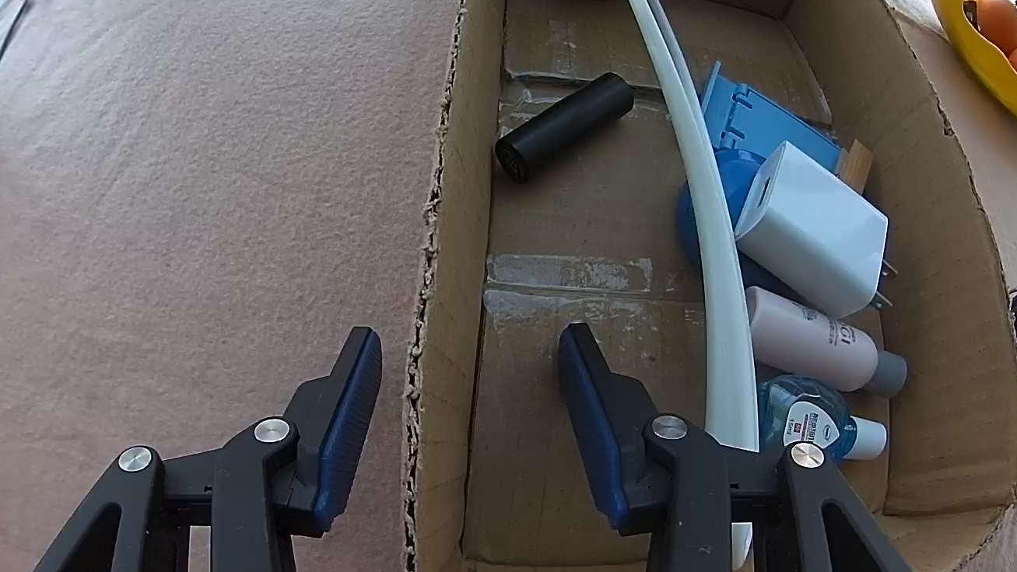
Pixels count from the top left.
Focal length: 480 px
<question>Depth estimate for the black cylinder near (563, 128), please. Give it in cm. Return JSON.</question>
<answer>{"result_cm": 15}</answer>
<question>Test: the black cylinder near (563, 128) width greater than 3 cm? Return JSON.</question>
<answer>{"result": false}</answer>
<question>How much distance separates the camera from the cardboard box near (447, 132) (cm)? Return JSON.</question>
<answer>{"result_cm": 9}</answer>
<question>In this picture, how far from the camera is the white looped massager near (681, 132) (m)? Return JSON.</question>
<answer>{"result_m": 0.12}</answer>
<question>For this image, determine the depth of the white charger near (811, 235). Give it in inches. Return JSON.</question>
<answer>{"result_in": 4}</answer>
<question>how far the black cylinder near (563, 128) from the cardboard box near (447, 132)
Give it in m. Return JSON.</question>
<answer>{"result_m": 0.07}</answer>
